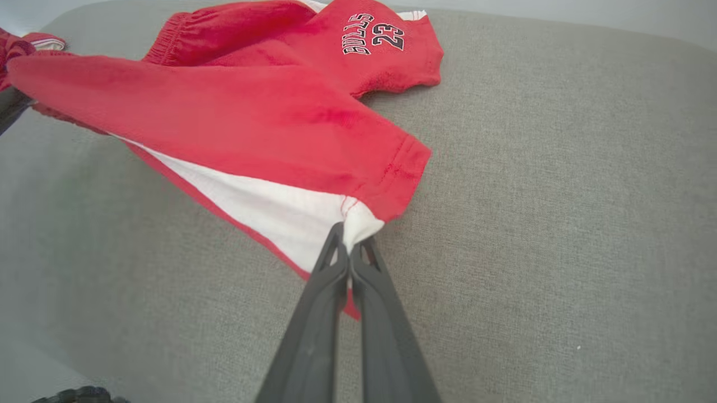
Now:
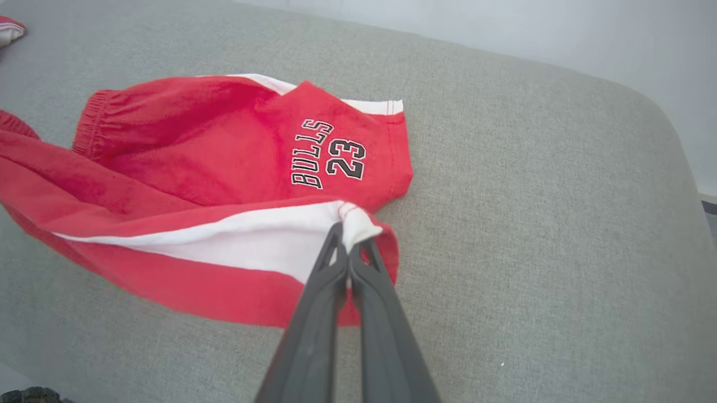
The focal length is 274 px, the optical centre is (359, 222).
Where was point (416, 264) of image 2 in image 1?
[469, 239]
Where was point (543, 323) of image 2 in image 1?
[623, 300]
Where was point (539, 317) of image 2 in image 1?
[618, 293]
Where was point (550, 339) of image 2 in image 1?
[634, 317]
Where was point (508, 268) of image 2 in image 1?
[576, 240]
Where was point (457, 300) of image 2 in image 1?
[519, 277]
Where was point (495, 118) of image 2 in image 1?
[543, 80]
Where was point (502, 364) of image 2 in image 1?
[578, 347]
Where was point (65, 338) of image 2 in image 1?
[112, 330]
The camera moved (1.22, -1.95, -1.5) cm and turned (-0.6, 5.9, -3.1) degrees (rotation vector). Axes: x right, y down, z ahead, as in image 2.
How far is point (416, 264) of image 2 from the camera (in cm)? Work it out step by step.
In image 1: (469, 239)
Lens distortion: small
Without the rotation = (469, 239) rotated by (0.6, -5.9, 3.1) degrees = (436, 241)
Disparity in y = 241 - 264 = -23 px
Pixels from centre = 241 - 222 = 19 px
Depth = (focal length × move down - pixels from centre × move ahead) / disparity = (274 × (-1.95) - 19 × (-1.5)) / (-23) = (-534.3 - (-28.5)) / (-23) = -505.8 / (-23) = 22.0 cm
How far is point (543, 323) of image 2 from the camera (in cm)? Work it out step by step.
In image 1: (623, 300)
Lens distortion: too large to triangulate
Depth by eye ≈ 20.7 cm
